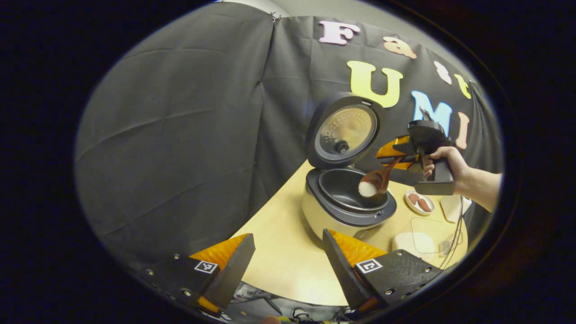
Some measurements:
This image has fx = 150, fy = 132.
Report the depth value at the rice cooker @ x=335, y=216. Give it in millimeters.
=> 290 mm from the camera.
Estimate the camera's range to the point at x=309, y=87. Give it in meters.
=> 0.744 m, roughly.
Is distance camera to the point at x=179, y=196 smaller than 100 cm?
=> Yes
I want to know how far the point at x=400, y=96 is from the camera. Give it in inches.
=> About 22.6 in from the camera.
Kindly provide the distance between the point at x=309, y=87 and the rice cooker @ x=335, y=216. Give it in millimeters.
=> I get 809 mm.
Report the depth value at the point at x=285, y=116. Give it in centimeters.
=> About 85.8 cm.
